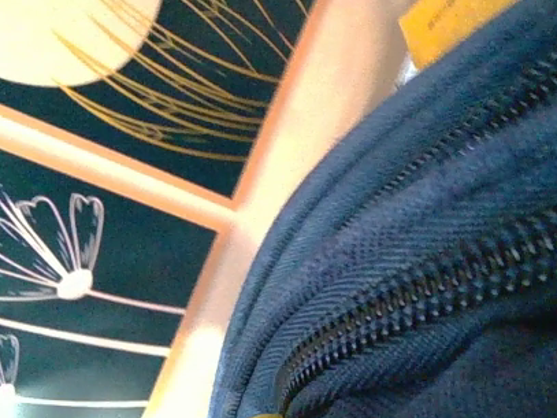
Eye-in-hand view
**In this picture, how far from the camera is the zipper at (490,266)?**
69 millimetres or so.

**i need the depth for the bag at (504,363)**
Around 61 millimetres.

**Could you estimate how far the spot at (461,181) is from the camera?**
It's roughly 74 millimetres from the lens.

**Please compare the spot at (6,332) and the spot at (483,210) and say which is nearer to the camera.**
That's the spot at (483,210).

